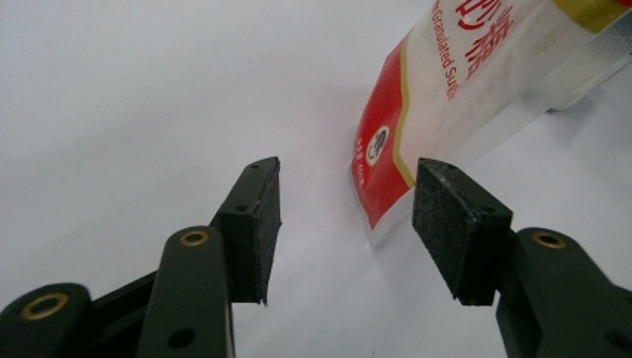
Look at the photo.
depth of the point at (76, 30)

20.9 centimeters

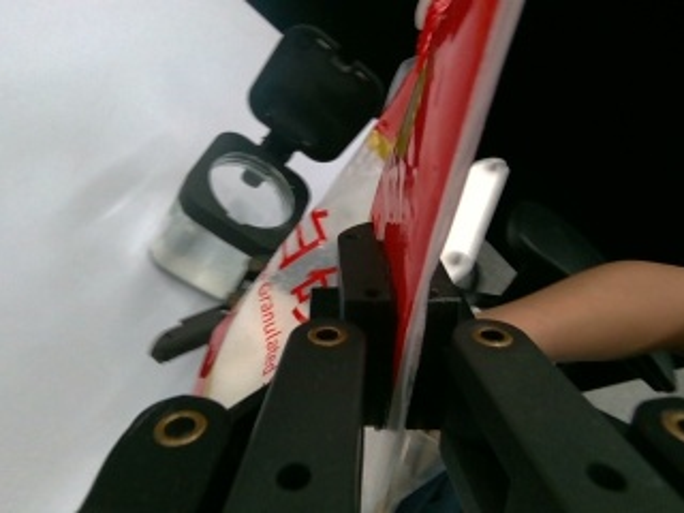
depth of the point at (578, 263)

48.0 centimeters

